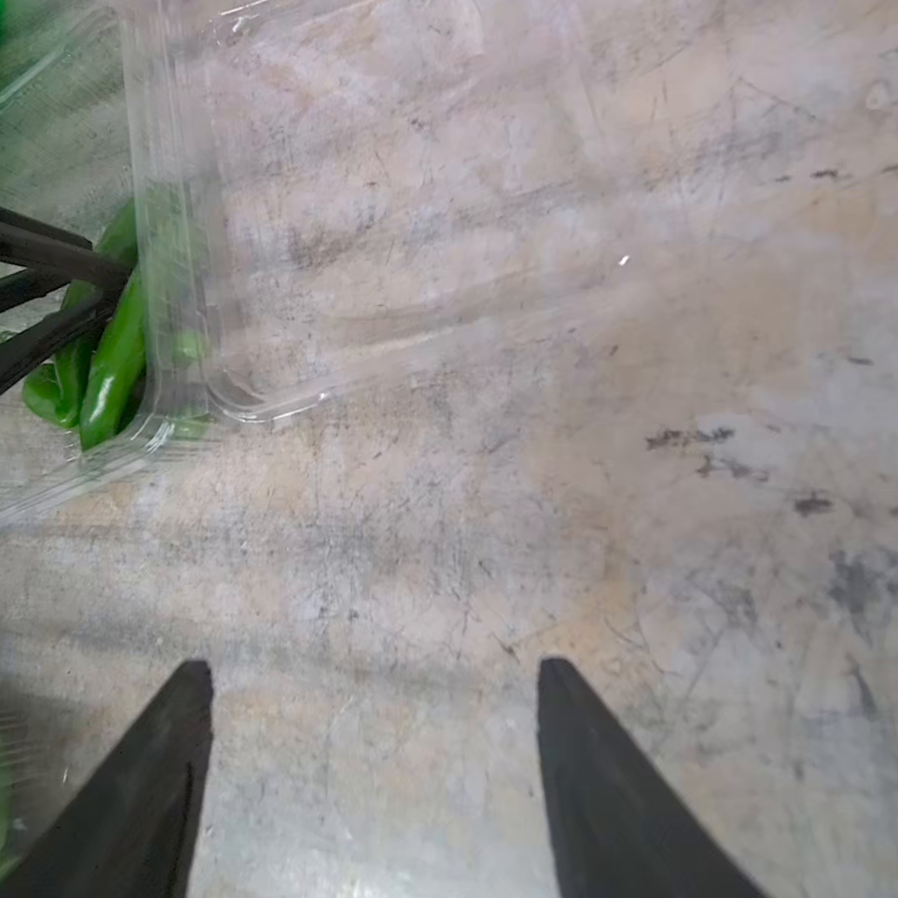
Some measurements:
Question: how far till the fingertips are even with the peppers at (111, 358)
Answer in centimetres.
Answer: 13.5

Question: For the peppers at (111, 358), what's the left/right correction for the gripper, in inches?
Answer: 3.9 left

